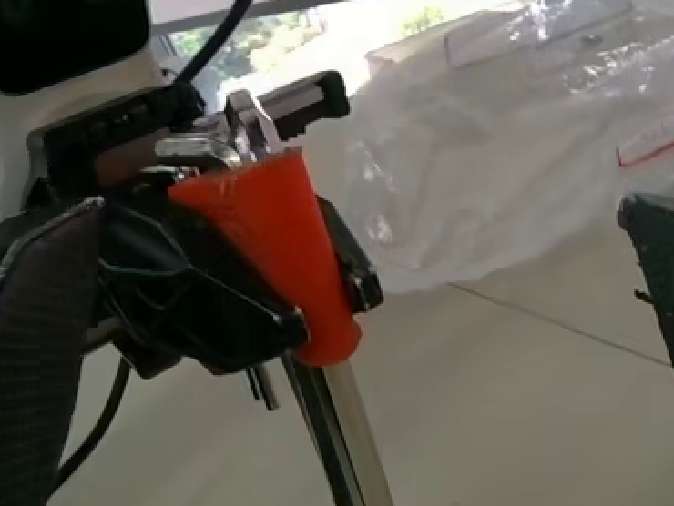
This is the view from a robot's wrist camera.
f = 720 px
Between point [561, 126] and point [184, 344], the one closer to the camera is point [184, 344].
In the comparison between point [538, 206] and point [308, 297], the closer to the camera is point [308, 297].
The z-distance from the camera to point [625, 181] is 40.6 cm.
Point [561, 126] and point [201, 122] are 36.0 cm apart.
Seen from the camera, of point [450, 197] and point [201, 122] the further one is point [450, 197].
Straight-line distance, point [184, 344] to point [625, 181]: 33.7 cm.
